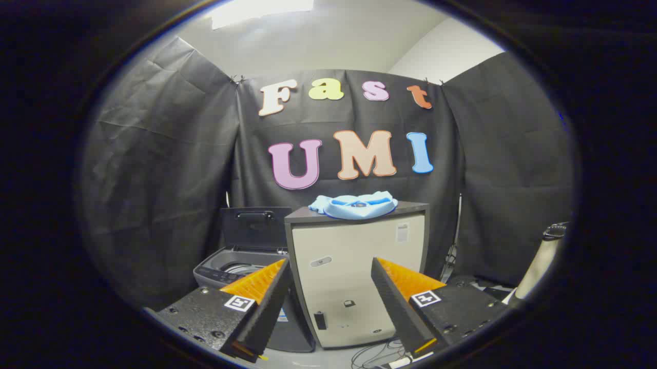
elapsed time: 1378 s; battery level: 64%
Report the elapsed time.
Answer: The elapsed time is 1378 s.
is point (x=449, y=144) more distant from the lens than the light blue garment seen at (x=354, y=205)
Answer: yes
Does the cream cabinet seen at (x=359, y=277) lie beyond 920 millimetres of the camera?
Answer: no
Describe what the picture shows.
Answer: A fisheye view shows two gripper fingers with orange parts in front of a pale-fronted cabinet with light blue fabric on top, and colourful letters spelling "Fast UMI" on black cloth behind it.
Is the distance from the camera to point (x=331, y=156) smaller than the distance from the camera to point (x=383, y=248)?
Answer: no
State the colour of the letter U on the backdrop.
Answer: The letter U is light purple.
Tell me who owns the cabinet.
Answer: I can't tell from the photo who owns the cabinet.
